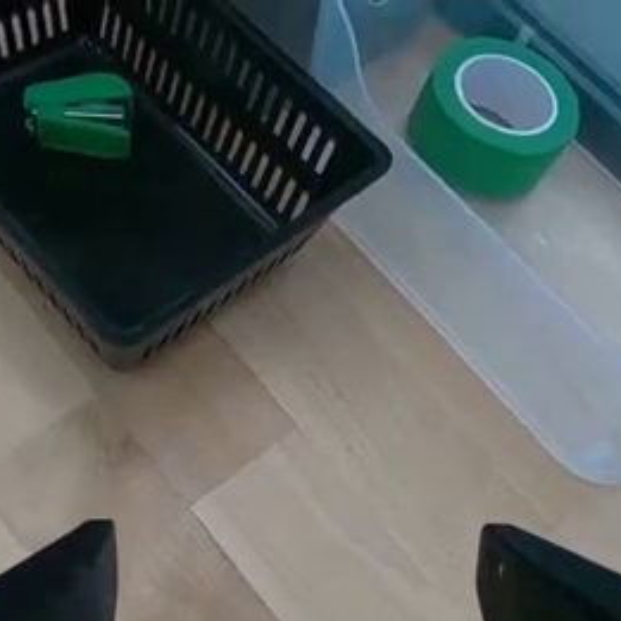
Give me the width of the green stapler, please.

The green stapler: about 36 mm.

